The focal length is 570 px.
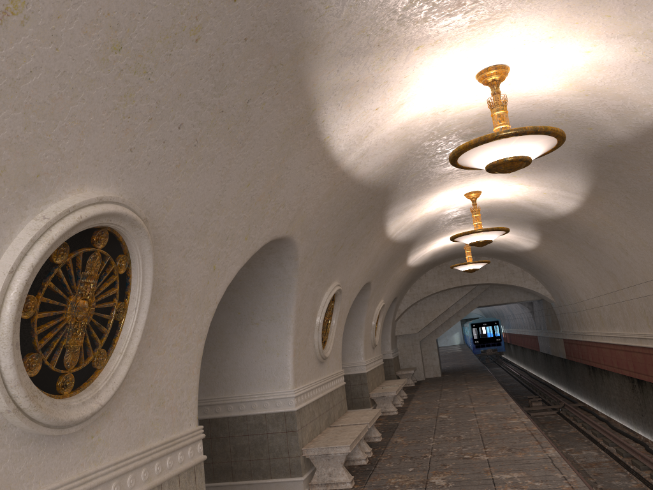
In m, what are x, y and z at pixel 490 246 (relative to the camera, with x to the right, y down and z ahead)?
(4.78, 0.05, 16.45)

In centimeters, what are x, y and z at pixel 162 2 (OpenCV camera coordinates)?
(-73, -108, 253)

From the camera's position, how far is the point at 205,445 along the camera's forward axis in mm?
7149

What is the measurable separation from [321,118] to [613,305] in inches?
403

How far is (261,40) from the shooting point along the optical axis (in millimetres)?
3253

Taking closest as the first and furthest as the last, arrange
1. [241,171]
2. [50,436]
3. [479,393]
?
[50,436]
[241,171]
[479,393]

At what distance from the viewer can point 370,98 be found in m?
4.83

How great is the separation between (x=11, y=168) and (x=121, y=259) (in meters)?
0.98

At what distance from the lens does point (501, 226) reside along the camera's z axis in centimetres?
1310

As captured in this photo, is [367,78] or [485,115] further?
[485,115]

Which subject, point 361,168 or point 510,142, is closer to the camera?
point 510,142

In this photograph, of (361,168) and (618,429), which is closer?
(361,168)

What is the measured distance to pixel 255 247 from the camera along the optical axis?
5077 mm

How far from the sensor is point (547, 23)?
4398mm

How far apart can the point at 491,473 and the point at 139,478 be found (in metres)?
4.68

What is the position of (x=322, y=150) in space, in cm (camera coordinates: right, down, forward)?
(-4, -85, 508)

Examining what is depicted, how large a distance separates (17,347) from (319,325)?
19.3 feet

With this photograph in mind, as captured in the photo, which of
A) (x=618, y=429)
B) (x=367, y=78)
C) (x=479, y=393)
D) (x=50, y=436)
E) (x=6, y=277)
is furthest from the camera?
(x=479, y=393)

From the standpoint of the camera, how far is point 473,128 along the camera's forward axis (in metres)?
6.59

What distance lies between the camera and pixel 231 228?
447 cm

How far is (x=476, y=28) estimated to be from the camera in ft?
14.3

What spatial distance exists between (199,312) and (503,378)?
27.5 meters

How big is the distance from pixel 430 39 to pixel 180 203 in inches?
90.3
